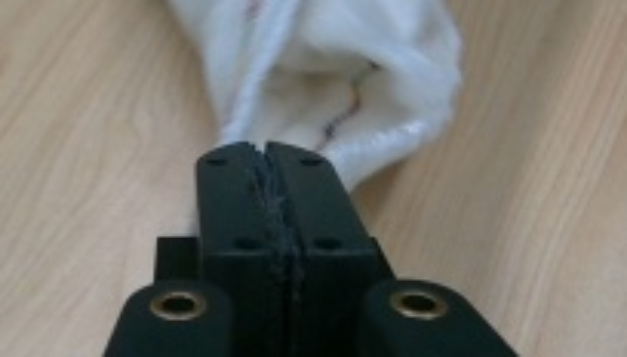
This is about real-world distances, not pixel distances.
The distance of point (109, 155) from point (136, 192) is about 21 mm.
From where the picture was taken, point (136, 192) is about 220 mm away.
The camera is separated from point (554, 4) by 262 mm.
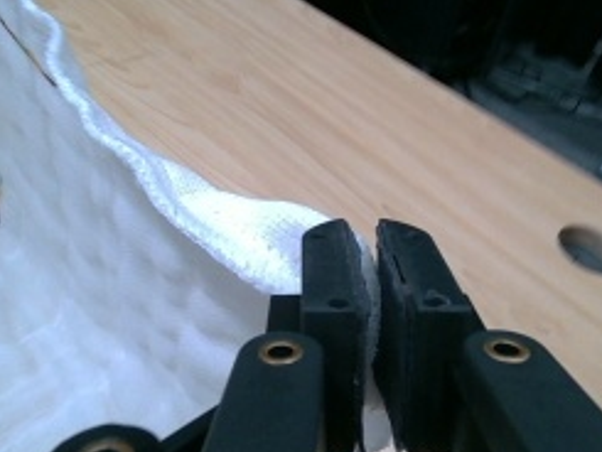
The distance of point (455, 237) from point (362, 141) is about 118 mm.
From where the picture was taken, point (504, 94) is about 1863 mm away.
The camera is separated from point (524, 40) by 2097 mm.
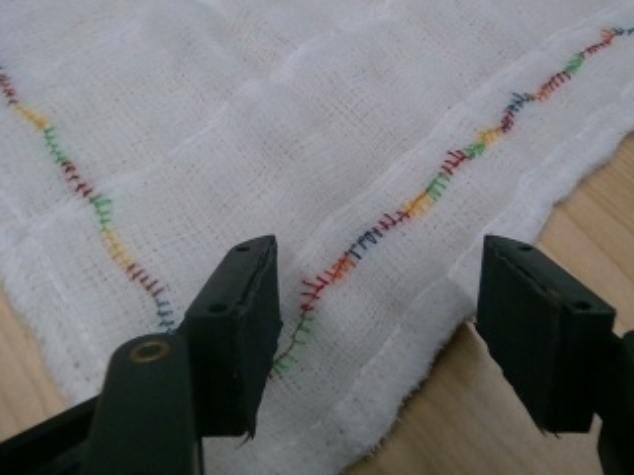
The distance of point (36, 70) from point (203, 123) is about 56 mm.
From where the picture was taken, point (502, 426) is about 101 mm away.
The camera is separated from point (571, 28) by 158 mm.
